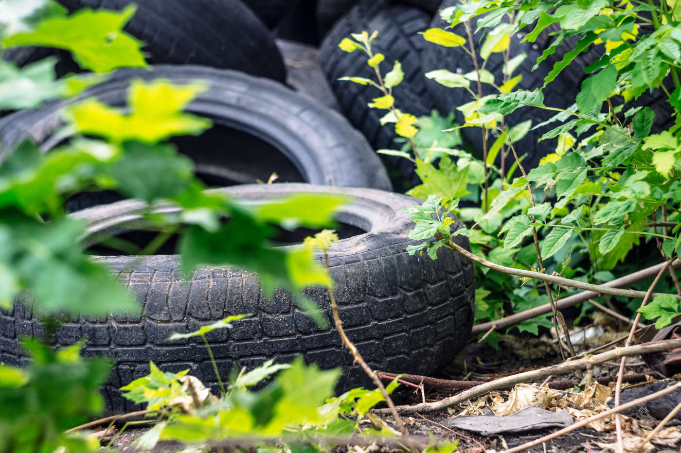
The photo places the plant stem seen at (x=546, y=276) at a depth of 0.997 m.
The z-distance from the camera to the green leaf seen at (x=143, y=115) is 0.515 m.
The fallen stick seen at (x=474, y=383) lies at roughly 1.054 m from the camera.
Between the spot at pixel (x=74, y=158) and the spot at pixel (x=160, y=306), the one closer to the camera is the spot at pixel (x=74, y=158).
